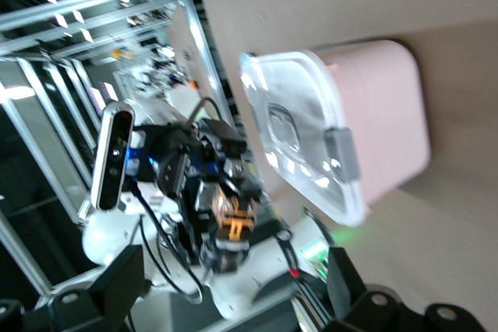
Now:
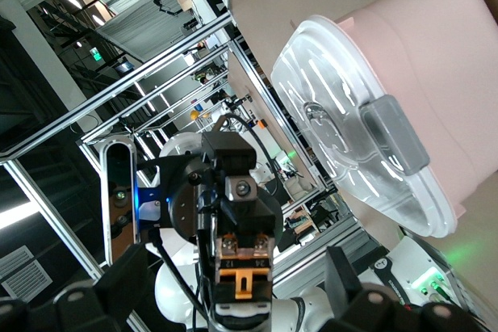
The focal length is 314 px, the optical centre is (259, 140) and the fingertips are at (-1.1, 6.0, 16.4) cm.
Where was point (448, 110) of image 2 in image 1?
[380, 144]
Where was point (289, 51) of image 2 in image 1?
[275, 64]
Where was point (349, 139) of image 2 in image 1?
[304, 143]
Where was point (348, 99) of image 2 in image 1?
[316, 118]
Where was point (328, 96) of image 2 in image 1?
[298, 108]
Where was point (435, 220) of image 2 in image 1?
[351, 214]
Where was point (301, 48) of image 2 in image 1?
[288, 68]
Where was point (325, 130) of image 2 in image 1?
[283, 128]
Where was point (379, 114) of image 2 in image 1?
[339, 140]
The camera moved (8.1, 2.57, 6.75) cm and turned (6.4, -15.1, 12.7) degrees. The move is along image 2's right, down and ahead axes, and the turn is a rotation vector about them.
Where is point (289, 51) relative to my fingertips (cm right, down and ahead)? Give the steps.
Same point in image 1: (275, 64)
Lens distortion: small
Without the rotation = (275, 64) rotated by (-6.4, 15.1, -12.7) degrees = (345, 87)
Disparity in x = 345 - 289 = 56 px
Pixels from centre = 345 - 259 = 86 px
Depth = (focal length · move right - pixels from centre · move ahead) / disparity = (314 · 8.1 - 86 · 6.75) / 56 = (2543.4 - 580.5) / 56 = 1962.9 / 56 = 35.1 cm
Right of the camera = (x - centre x) · depth / focal length = (289 - 259) · 35.1 / 314 = 3.4 cm
Down from the camera = (y - centre y) · depth / focal length = (51 - 140) · 35.1 / 314 = -9.9 cm
Offset = (right, down, depth) - fingertips = (3.4, -9.9, 35.1) - (-1.1, 6.0, 16.4) = (4.5, -15.9, 18.7) cm
Between the fingers? no
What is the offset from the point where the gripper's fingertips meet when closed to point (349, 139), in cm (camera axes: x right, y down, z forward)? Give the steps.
Same point in image 1: (304, 143)
Lens distortion: small
Without the rotation = (304, 143) rotated by (-6.4, 15.1, -12.7) degrees = (397, 159)
Disparity in x = 397 - 349 = 48 px
Pixels from centre = 397 - 259 = 138 px
Depth = (focal length · move right - pixels from centre · move ahead) / disparity = (314 · 8.1 - 138 · 6.75) / 48 = (2543.4 - 931.5) / 48 = 1611.9 / 48 = 33.6 cm
Right of the camera = (x - centre x) · depth / focal length = (349 - 259) · 33.6 / 314 = 9.6 cm
Down from the camera = (y - centre y) · depth / focal length = (139 - 140) · 33.6 / 314 = -0.1 cm
Offset = (right, down, depth) - fingertips = (9.6, -0.1, 33.6) - (-1.1, 6.0, 16.4) = (10.7, -6.1, 17.2) cm
Between the fingers? no
